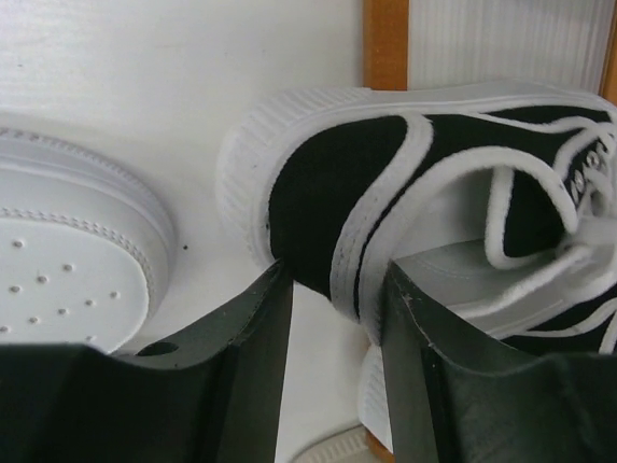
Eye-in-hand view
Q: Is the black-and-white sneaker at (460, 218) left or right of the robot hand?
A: right
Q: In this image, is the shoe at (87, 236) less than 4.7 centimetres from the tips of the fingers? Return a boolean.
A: false
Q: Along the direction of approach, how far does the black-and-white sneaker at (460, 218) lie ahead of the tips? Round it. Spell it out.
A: three centimetres
